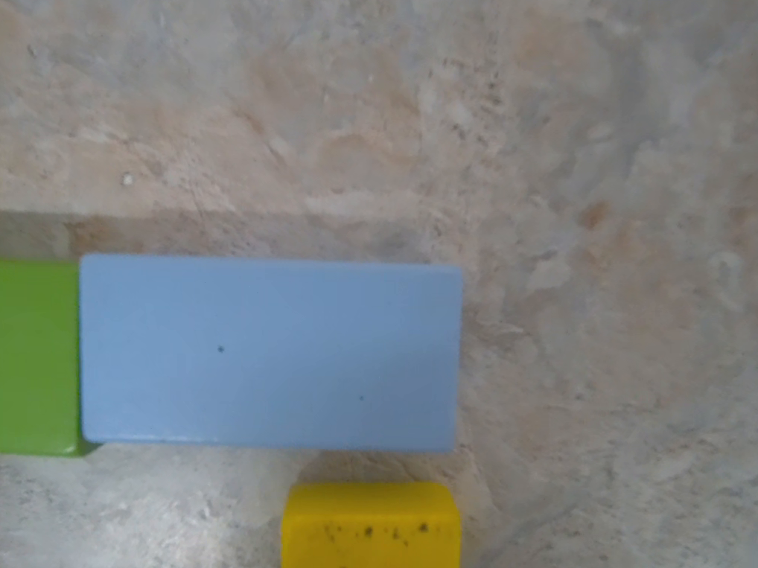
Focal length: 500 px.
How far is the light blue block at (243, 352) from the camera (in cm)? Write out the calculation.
Real size: about 6.1 cm
Edges: (80, 347), (458, 359)
Size in pixels = sqrt((458 - 80)^2 + (359 - 347)^2) = 378 px
Distance from the camera = focal length * real size / size in pixels = 500 * 6.1 / 378 = 8.1 cm
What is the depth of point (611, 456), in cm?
9.7
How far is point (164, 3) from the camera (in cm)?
9.0
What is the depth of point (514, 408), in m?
0.096
